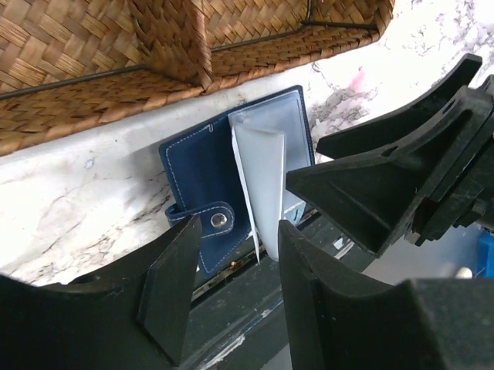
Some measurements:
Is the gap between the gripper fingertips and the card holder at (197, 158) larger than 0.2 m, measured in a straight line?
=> no
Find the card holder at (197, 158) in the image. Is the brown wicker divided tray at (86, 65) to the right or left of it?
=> left
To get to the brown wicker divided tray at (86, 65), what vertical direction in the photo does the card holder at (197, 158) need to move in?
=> up
